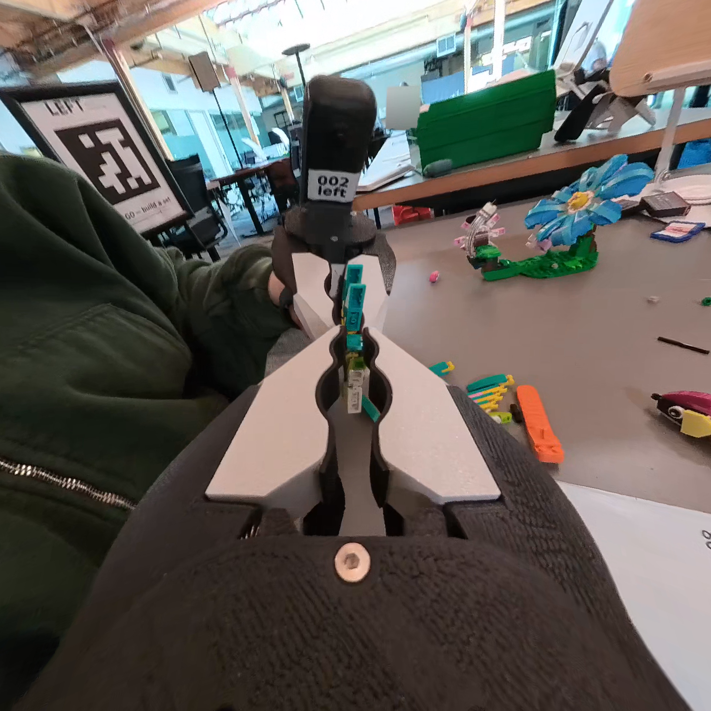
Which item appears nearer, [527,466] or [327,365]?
[527,466]

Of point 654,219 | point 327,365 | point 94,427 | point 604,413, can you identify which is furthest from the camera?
point 654,219

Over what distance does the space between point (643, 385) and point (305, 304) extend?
0.27m

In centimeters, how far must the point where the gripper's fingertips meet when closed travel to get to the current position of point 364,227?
12.2

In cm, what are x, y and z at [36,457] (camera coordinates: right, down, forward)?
(-18.0, 5.7, 16.9)

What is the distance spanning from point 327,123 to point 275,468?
207 mm

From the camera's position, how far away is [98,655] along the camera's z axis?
41 millimetres

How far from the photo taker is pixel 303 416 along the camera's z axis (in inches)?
3.33

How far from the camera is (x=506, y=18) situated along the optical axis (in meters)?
4.69

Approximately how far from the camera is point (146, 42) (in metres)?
4.65

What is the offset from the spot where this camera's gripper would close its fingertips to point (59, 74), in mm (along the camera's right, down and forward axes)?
(-4424, -4189, 4310)

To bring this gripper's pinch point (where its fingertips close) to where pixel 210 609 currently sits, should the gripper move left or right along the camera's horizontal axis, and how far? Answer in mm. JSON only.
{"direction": "left", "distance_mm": 21}

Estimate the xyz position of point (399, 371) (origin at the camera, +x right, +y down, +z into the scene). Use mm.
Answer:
(15, 6, 102)

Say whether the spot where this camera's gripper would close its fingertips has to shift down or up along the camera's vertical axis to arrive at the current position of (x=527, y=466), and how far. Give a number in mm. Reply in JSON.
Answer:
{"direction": "down", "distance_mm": 40}

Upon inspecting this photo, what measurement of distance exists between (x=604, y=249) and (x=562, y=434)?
0.34 m

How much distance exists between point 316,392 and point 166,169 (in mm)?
995

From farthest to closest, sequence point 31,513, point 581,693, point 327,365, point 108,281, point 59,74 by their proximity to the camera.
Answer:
point 59,74, point 108,281, point 31,513, point 327,365, point 581,693

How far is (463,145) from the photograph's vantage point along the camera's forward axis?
0.67 metres

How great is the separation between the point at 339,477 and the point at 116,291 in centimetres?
27.8

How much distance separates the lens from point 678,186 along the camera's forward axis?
494 millimetres

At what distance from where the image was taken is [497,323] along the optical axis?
33.5cm

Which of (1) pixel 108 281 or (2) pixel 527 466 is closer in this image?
(2) pixel 527 466

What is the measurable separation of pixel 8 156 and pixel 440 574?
41.0 cm

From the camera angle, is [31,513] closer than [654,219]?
Yes

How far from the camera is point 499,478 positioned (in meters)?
0.07

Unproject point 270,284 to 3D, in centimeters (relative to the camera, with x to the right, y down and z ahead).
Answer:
(-8.2, -6.9, 28.9)

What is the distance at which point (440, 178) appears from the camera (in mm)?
647
